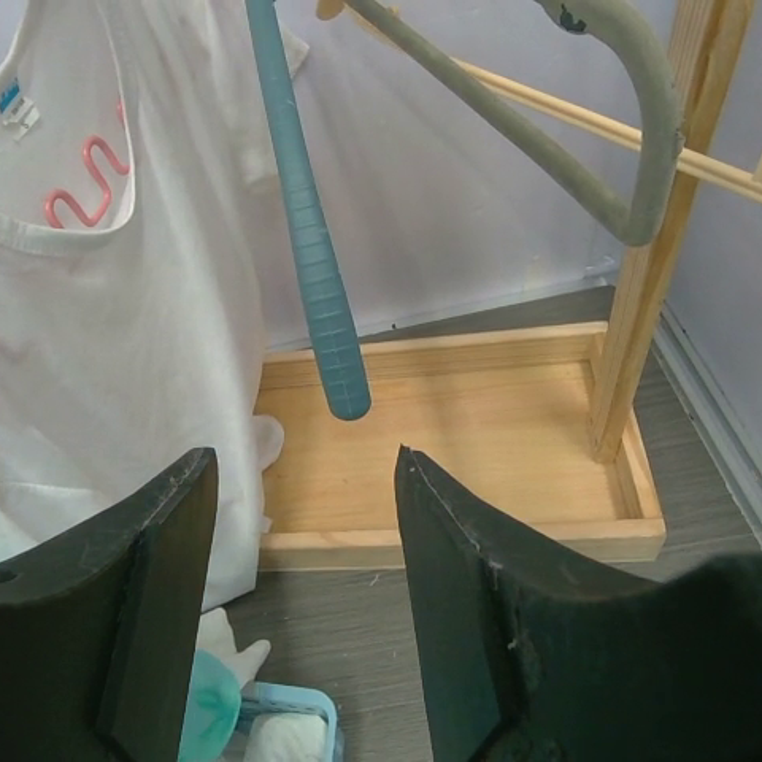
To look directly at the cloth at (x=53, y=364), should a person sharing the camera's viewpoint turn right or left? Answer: left
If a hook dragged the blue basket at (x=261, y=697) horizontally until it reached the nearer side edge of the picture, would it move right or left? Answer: left
